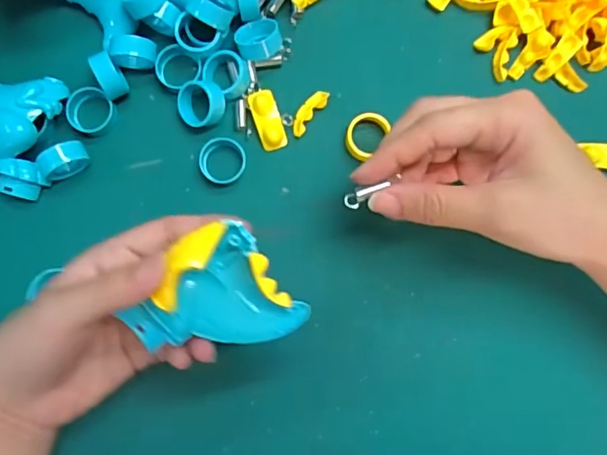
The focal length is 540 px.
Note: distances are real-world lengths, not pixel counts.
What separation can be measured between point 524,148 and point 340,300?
0.420 ft

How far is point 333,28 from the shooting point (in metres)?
0.315

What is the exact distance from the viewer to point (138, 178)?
30.1 cm

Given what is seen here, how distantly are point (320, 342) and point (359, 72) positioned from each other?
0.157 metres

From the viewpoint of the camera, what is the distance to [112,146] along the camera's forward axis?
302mm

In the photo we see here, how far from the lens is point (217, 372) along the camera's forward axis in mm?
288

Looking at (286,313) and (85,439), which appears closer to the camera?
(286,313)

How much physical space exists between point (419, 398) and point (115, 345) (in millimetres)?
163

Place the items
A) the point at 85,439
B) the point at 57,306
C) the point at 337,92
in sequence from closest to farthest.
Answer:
the point at 57,306, the point at 85,439, the point at 337,92

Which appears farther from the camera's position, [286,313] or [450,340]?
[450,340]

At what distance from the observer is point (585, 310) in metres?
0.282

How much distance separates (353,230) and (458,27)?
0.446 feet

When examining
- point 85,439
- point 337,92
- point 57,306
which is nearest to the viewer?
point 57,306

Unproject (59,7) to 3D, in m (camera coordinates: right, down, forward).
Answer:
(-0.141, -0.127, 0.306)

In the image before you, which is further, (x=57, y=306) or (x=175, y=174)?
(x=175, y=174)

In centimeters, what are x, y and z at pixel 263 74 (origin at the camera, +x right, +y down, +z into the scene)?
(-2.3, -8.8, 30.7)

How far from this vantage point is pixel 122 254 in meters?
0.255

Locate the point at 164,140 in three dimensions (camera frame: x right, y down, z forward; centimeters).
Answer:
(-7.8, -4.9, 30.1)

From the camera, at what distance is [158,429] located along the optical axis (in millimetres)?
284

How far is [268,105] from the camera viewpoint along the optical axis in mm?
297

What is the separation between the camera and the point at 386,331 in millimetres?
298

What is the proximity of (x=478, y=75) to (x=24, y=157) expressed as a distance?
0.260m

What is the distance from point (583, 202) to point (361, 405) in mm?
155
